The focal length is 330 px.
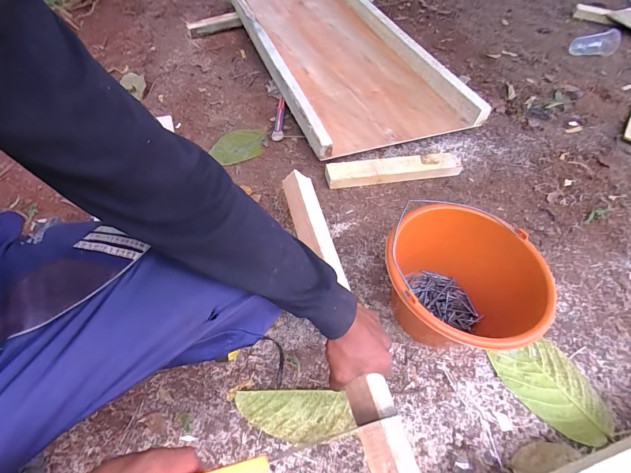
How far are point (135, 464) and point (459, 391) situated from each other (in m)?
0.516

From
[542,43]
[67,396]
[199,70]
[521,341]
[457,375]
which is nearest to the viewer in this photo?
[67,396]

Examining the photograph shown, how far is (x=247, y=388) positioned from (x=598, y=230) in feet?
2.869

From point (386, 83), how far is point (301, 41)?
1.253ft

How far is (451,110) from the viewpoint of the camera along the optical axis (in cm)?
96.2

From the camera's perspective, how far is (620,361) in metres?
0.651

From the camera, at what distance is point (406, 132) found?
92.4cm

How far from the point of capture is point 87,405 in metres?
0.329

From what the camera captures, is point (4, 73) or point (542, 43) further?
point (542, 43)

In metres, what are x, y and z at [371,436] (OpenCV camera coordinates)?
(0.067, 0.243, 0.426)

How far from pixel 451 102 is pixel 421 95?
0.092 metres

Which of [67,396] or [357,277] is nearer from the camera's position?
[67,396]

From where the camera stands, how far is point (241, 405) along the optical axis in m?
0.553

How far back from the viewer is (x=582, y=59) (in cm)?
135.1

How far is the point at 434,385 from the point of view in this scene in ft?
1.958

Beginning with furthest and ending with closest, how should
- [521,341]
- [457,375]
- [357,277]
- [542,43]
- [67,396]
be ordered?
[542,43] > [357,277] > [457,375] > [521,341] > [67,396]

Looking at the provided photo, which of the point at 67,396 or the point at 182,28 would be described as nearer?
the point at 67,396

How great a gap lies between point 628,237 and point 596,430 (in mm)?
488

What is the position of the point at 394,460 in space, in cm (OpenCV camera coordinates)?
(9.0, 25.8, 40.7)

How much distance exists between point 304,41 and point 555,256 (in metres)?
1.038

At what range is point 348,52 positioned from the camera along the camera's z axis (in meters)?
1.144

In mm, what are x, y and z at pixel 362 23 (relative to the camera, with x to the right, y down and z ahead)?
(174, -812, 1237)

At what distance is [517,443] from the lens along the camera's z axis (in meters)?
0.557
